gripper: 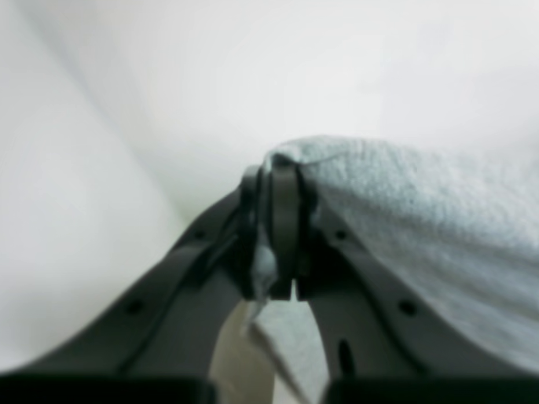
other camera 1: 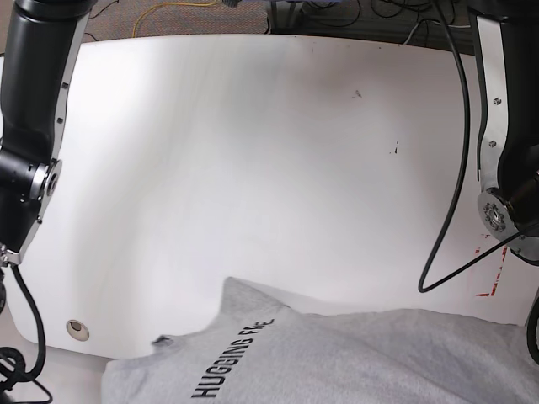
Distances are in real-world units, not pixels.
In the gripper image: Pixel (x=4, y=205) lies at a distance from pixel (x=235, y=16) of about 10.9 inches.
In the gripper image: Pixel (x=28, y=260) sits 12.0 inches from the camera.
